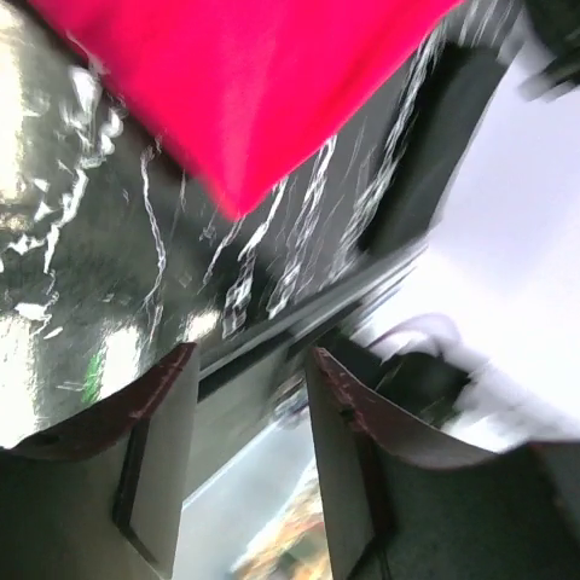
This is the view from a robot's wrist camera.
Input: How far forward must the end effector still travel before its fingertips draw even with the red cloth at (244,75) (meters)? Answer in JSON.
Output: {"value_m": 0.070}
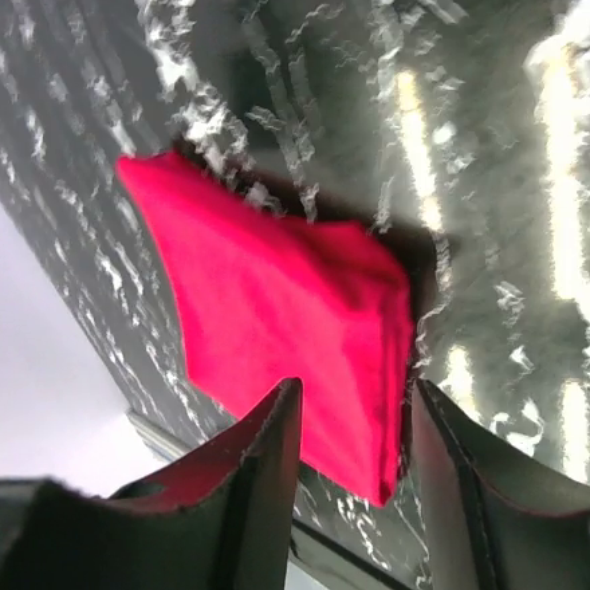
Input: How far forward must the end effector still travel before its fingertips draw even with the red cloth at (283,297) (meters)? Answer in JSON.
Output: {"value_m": 0.109}
